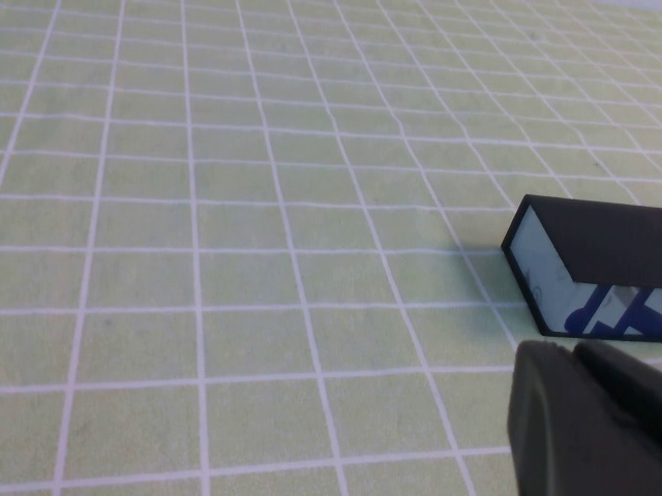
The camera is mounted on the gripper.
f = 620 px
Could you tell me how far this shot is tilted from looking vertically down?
51°.

